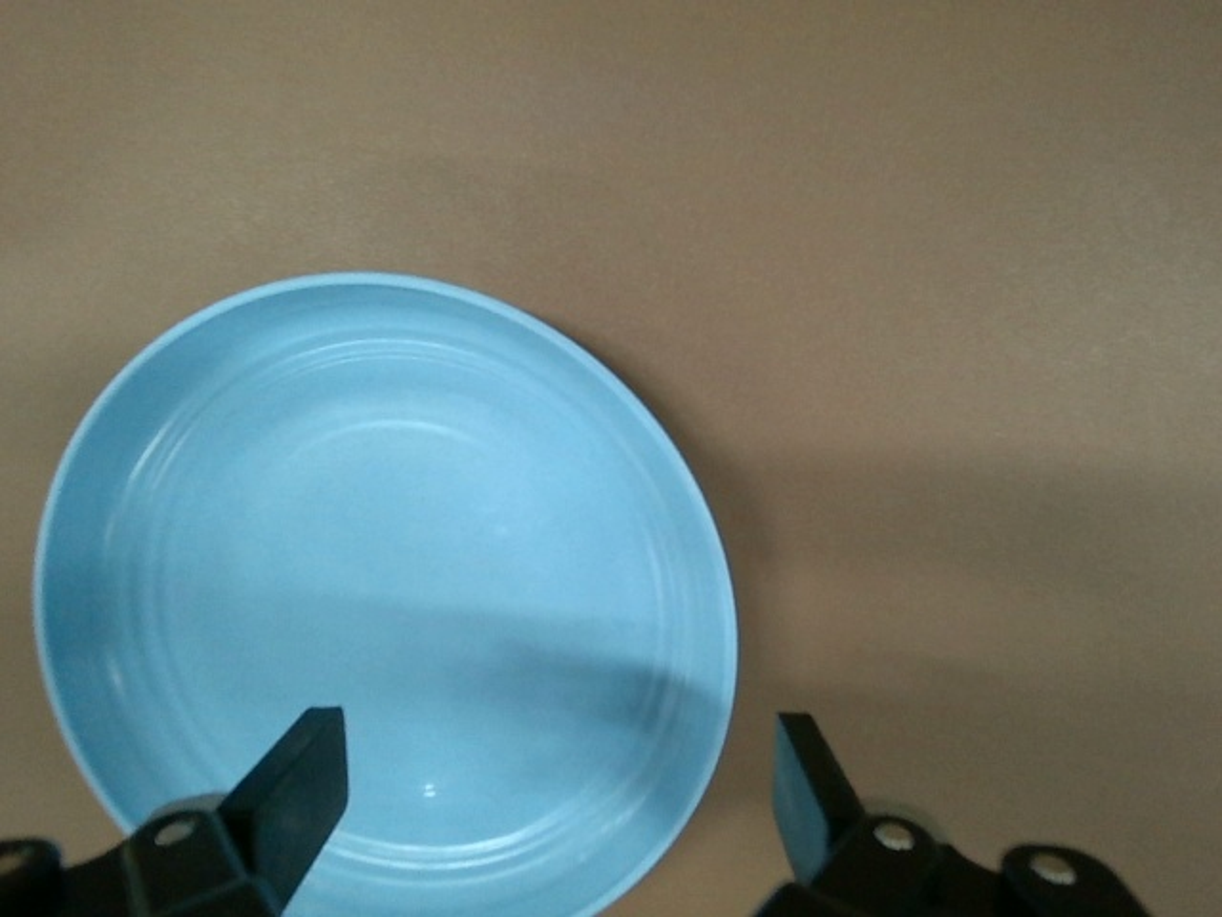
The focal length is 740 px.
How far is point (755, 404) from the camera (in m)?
0.21
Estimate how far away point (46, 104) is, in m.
0.22
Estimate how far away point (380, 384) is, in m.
0.21
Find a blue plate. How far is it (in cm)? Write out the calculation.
Position in the image: (382, 574)
Endpoints: (35, 595), (732, 595)
Size in the image = 732 - 35 = 697 px
True size ≈ 19.5 cm
Distance = focal length * true size / size in the image = 740 * 19.5 / 697 = 20.7 cm
